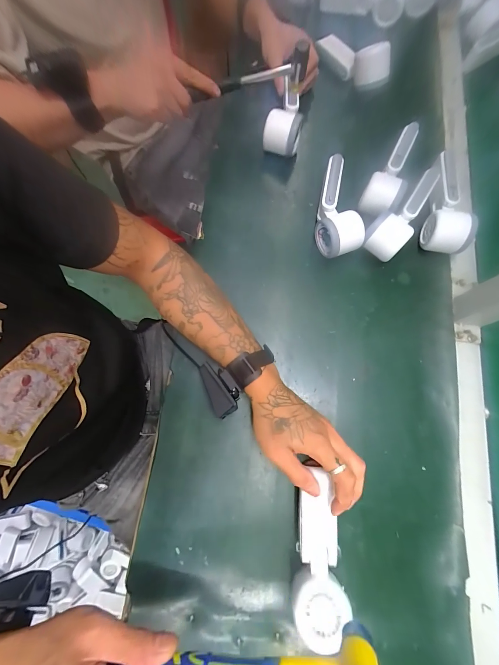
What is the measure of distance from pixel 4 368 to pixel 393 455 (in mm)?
433

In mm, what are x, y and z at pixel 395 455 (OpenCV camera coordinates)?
(193, 163, 366)

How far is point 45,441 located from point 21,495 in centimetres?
5.5

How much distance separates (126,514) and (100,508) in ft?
0.152

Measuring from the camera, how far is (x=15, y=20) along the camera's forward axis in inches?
15.36

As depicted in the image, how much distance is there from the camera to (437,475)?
1.166 ft

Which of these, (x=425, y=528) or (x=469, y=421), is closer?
(x=425, y=528)

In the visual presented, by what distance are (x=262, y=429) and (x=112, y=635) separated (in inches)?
8.08

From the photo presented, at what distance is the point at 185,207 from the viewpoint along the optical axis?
604mm

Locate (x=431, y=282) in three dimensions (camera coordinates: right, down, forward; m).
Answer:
(0.280, -0.077, 0.426)

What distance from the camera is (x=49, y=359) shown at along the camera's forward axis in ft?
0.866

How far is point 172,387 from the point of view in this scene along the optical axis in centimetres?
38.4

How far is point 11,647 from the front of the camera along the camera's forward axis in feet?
0.725

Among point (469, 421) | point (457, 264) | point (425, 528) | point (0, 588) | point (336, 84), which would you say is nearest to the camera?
point (0, 588)

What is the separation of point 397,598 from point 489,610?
0.355ft

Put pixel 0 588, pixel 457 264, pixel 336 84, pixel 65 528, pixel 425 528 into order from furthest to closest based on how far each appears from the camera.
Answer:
pixel 65 528 → pixel 336 84 → pixel 457 264 → pixel 425 528 → pixel 0 588

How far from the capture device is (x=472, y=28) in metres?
0.494

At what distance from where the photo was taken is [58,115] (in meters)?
0.387

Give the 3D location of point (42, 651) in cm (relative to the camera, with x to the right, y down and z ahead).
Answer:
(-15.9, 24.5, 21.2)

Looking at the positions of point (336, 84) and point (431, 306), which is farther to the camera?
point (336, 84)

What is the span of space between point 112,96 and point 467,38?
2.055 ft

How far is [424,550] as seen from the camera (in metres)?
0.337

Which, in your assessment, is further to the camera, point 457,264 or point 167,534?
point 457,264
